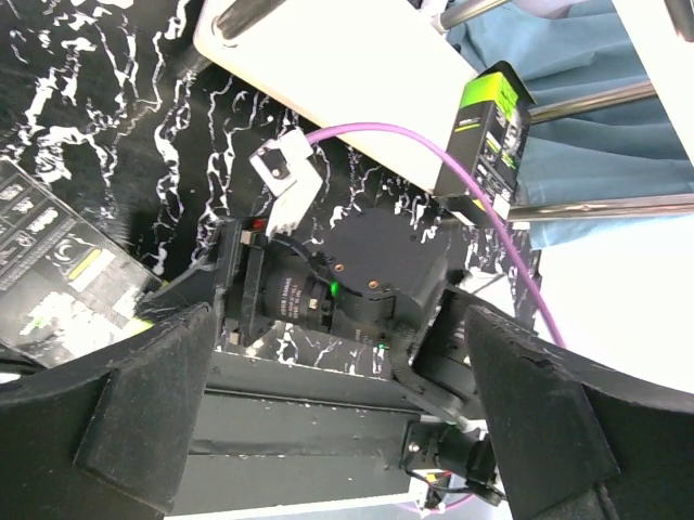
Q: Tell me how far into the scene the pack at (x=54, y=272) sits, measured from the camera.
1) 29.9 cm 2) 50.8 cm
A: 1) 29.9 cm
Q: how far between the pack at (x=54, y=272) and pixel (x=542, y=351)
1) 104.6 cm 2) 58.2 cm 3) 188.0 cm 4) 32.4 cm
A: 4) 32.4 cm
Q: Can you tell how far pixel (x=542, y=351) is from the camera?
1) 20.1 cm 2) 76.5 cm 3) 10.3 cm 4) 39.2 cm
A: 3) 10.3 cm
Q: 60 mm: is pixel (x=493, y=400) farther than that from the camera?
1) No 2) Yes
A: 2) Yes
